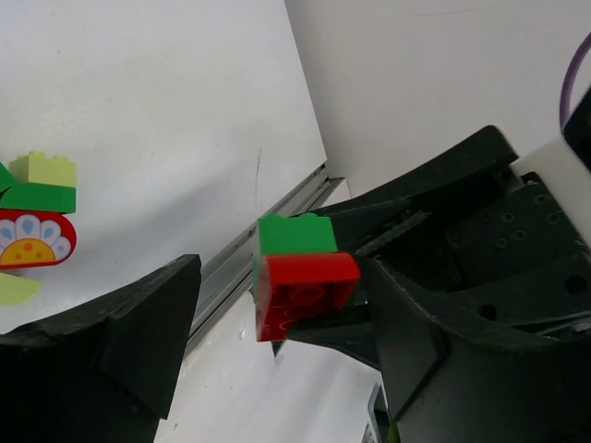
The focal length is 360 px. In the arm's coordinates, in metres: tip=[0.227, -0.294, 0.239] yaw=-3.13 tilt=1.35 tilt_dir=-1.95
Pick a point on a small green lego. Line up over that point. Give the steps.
Small green lego: at (25, 196)
Spot straight below the gripper: (280, 265)
Error right in the image ~ -0.020 m
Error up in the image ~ 0.055 m
Image right, in the arm's axes = (cos(yaw), sin(yaw)) = (cos(-3.13), sin(-3.13)) = (-1.000, -0.012)
Image up, in the arm's axes = (-sin(yaw), cos(yaw)) = (0.012, -1.000)
Move = error right * image right + error up * image up = -0.020 * (-1.000, -0.012) + 0.055 * (0.012, -1.000) = (0.021, -0.055) m
New position = tip + move = (0.227, -0.294) + (0.021, -0.055) = (0.248, -0.349) m
Distance to move = sqrt(0.021**2 + (-0.055)**2) = 0.059 m
Already lined up (within 0.02 m)? 0.059 >= 0.02, so no
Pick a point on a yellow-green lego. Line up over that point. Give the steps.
Yellow-green lego: at (33, 168)
Spot straight below the gripper: (280, 265)
Error right in the image ~ -0.019 m
Error up in the image ~ 0.075 m
Image right, in the arm's axes = (cos(yaw), sin(yaw)) = (cos(-3.13), sin(-3.13)) = (-1.000, -0.012)
Image up, in the arm's axes = (-sin(yaw), cos(yaw)) = (0.012, -1.000)
Move = error right * image right + error up * image up = -0.019 * (-1.000, -0.012) + 0.075 * (0.012, -1.000) = (0.020, -0.075) m
New position = tip + move = (0.227, -0.294) + (0.020, -0.075) = (0.247, -0.369) m
Distance to move = sqrt(0.020**2 + (-0.075)**2) = 0.078 m
Already lined up (within 0.02 m)? 0.078 >= 0.02, so no
